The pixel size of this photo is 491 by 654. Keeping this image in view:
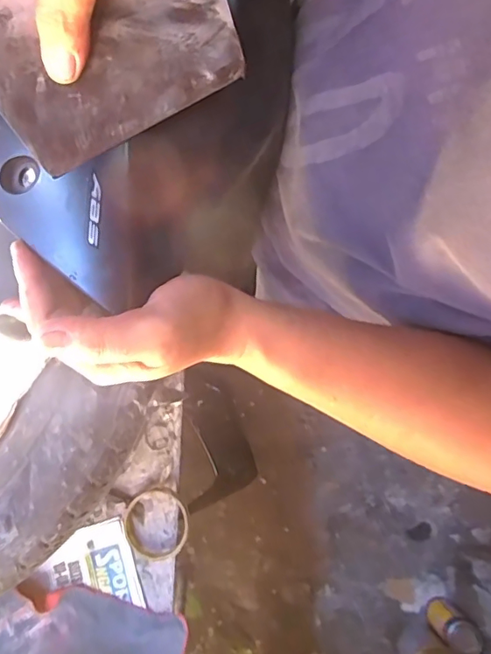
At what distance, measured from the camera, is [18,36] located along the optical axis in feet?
0.694

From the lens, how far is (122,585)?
2.168ft

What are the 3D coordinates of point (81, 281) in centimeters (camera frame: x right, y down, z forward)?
(-9.0, -2.7, 25.5)

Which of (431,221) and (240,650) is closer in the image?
(431,221)

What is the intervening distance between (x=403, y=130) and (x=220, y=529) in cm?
123.1

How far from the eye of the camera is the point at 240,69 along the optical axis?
270 millimetres

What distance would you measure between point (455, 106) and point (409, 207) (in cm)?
6.1

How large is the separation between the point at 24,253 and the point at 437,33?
0.803ft

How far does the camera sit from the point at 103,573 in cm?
66.2

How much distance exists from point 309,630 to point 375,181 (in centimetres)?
139.1

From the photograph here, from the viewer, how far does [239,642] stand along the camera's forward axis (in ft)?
4.583

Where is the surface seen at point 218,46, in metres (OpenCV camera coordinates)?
(-0.018, -0.160, 0.259)

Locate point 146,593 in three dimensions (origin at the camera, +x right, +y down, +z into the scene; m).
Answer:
(-0.135, 0.322, 0.663)

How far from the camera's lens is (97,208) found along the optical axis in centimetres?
25.9

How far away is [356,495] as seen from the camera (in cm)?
139.1

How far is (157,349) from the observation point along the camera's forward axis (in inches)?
9.64

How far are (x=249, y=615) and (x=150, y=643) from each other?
0.850 m

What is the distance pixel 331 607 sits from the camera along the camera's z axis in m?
1.446

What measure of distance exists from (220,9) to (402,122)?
123mm
